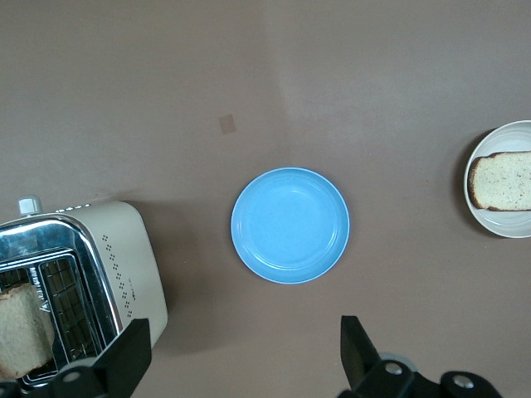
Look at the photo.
Would the robot find the blue plate at pixel (x=290, y=224) too wide for its fingers, which open to 0.4 m? Answer in JSON.
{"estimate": false}
Would the toaster need to be nudged right or left to be horizontally centred in the image? Answer in JSON.
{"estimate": "right"}
is the blue plate at pixel (x=290, y=224) closer to the camera than the toaster or farther? one word please
Answer in JSON.
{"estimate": "farther"}
Seen in the photo, is the blue plate at pixel (x=290, y=224) positioned left or right of the toaster? Answer in JSON.
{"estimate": "right"}
